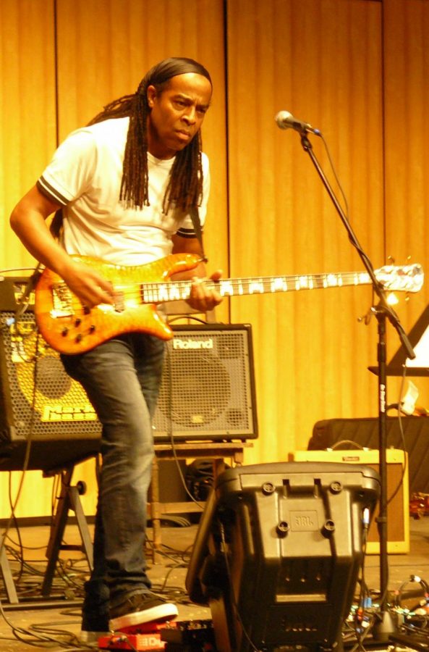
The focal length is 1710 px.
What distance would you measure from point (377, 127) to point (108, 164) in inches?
284

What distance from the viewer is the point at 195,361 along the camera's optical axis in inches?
322

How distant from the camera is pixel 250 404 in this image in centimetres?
827

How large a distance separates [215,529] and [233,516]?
0.15 meters

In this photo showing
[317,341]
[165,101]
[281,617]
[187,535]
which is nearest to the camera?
[281,617]

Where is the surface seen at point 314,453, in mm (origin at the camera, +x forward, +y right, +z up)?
(8369, 488, -621)

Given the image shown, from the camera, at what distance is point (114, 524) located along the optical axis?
4.75 meters

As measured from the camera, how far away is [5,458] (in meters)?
6.31

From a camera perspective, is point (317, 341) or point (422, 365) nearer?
point (422, 365)

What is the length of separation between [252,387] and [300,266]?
3.42 metres

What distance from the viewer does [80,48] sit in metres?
10.8

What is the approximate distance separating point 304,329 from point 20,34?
2.78 m

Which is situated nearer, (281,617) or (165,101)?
(281,617)

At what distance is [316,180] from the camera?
11757 mm

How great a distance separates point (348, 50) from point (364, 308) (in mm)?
1791

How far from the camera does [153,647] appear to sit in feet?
15.2

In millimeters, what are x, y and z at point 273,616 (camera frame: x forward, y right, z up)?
(4115, 141, -697)

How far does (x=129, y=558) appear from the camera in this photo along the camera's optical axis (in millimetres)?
4727

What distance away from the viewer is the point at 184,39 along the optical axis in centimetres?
1119

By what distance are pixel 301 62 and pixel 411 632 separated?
23.2 ft

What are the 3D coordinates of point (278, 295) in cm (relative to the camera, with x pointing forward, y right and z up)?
(1159, 43, 20)

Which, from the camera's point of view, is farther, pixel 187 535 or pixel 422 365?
pixel 187 535

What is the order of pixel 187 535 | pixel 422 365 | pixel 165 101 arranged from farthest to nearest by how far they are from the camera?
pixel 187 535, pixel 422 365, pixel 165 101
